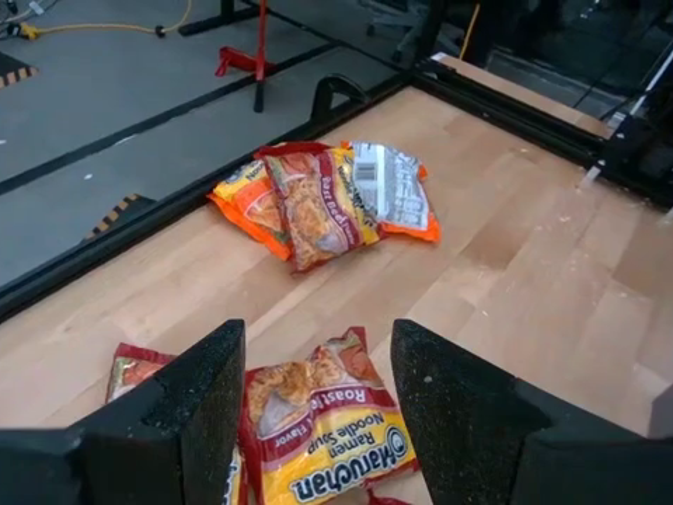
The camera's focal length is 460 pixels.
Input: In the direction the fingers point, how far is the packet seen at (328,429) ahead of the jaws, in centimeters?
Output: About 15.2 cm
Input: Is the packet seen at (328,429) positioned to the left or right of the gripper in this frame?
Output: Right
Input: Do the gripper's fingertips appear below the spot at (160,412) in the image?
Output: No
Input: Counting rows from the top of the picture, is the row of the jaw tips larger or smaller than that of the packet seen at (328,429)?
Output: Smaller
